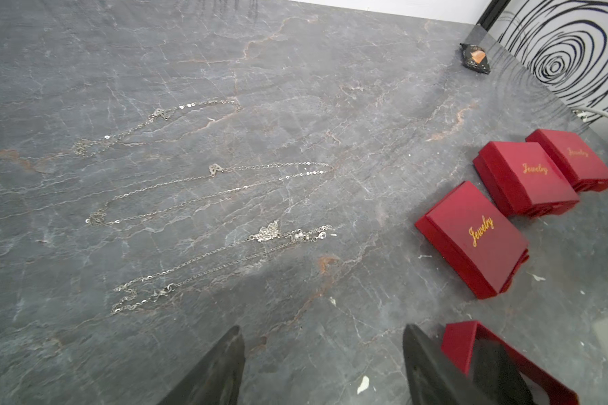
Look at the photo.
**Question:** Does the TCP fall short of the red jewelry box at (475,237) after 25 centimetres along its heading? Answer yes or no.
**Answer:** no

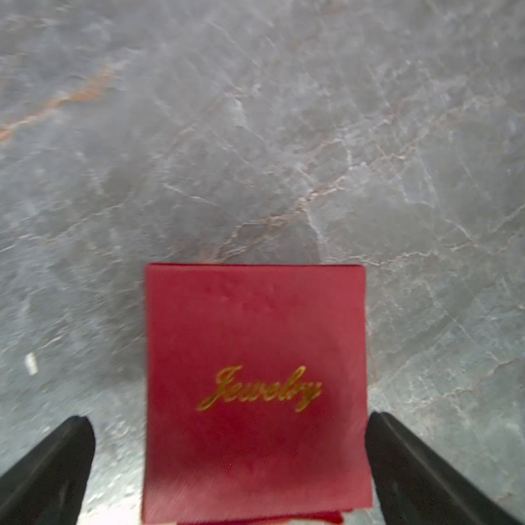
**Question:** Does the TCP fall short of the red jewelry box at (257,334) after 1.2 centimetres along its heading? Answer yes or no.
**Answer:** yes

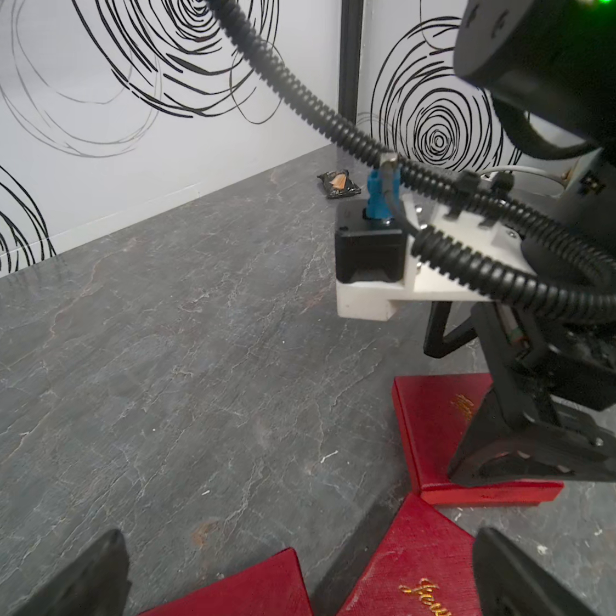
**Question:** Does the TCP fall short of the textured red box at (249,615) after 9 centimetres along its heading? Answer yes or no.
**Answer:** no

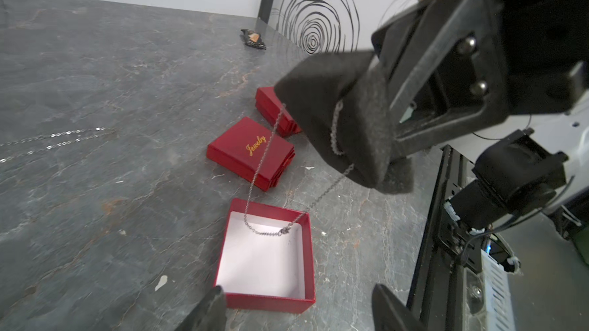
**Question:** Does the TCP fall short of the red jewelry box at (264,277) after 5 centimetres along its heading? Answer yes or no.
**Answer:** yes

